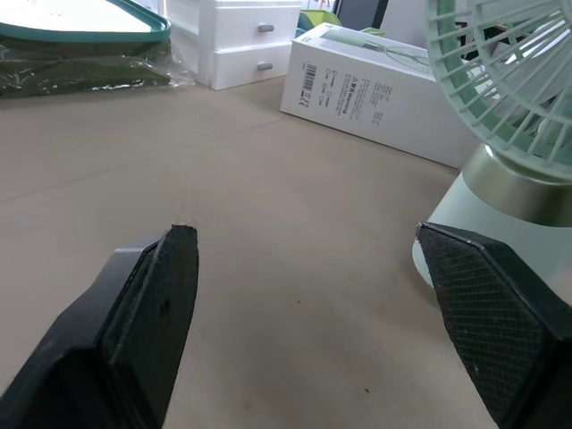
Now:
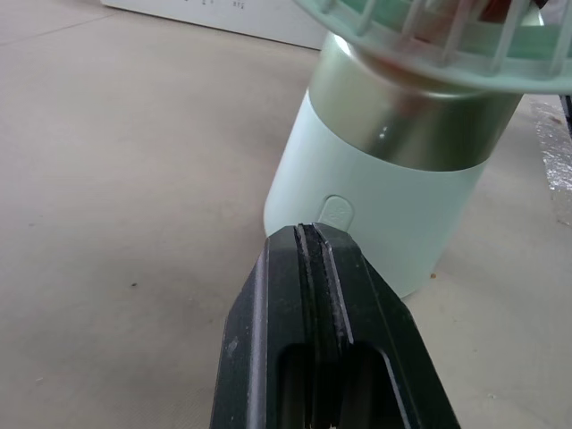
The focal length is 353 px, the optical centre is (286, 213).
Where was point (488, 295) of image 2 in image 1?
hidden
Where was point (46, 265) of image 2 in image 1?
[257, 282]
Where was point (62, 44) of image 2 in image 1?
[257, 142]
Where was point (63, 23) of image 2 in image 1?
[257, 127]
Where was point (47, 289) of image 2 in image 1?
[259, 294]
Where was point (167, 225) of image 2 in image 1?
[319, 274]
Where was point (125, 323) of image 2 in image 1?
[297, 323]
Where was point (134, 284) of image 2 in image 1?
[301, 303]
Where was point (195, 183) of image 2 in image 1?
[336, 251]
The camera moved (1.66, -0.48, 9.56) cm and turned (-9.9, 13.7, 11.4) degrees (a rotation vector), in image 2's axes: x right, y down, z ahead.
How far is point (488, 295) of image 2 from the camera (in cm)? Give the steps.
Same point in image 1: hidden, so can't triangulate
Estimated depth ≈ 14.6 cm
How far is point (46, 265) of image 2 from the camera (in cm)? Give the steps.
Same point in image 1: (257, 282)
Lens distortion: small
Without the rotation = (257, 282) rotated by (9.9, -13.7, -11.4) degrees = (179, 235)
Disparity in x = 179 - 46 = 133 px
Pixels from centre = 179 - 286 = -107 px
Depth = (focal length · move right - pixels from centre · move ahead) / disparity = (353 · 1.66 - (-107) · 9.56) / 133 = (585.98 - (-1022.92)) / 133 = 1608.9 / 133 = 12.1 cm
